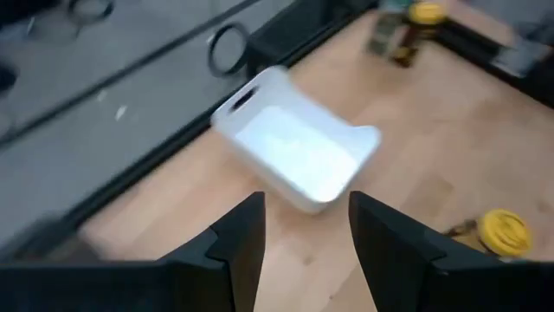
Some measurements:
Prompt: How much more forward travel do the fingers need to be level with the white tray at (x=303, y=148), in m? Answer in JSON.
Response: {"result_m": 0.329}

